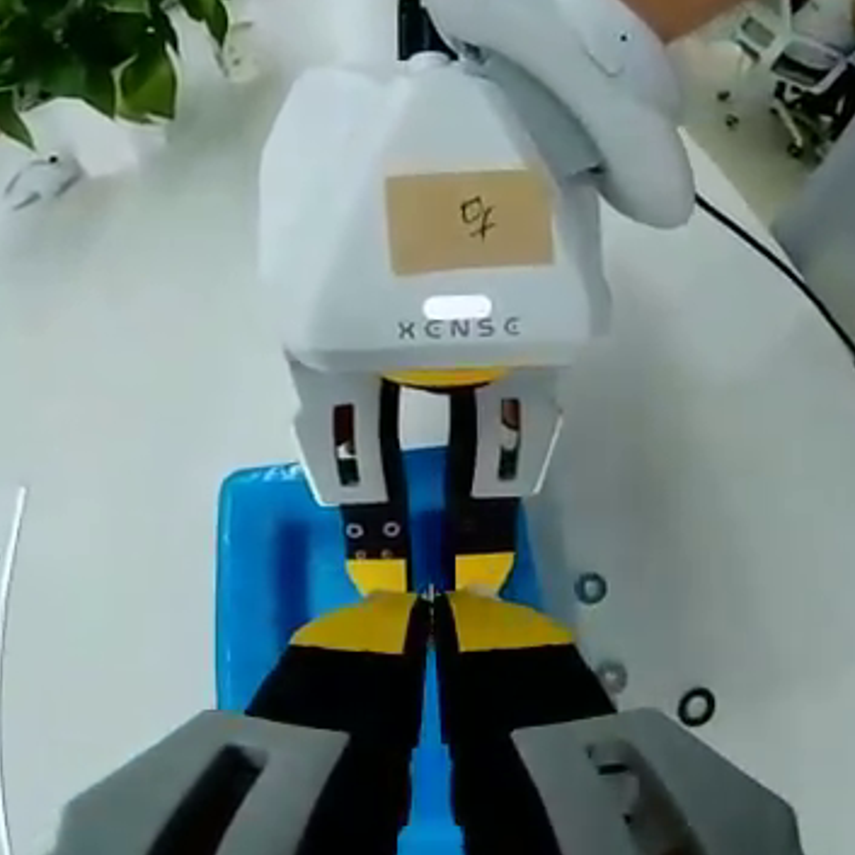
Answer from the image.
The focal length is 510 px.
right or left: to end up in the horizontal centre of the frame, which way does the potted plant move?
right
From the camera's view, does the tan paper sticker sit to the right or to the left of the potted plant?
right
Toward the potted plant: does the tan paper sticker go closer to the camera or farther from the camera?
farther
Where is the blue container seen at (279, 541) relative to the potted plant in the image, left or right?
right
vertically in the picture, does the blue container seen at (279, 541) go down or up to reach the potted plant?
up
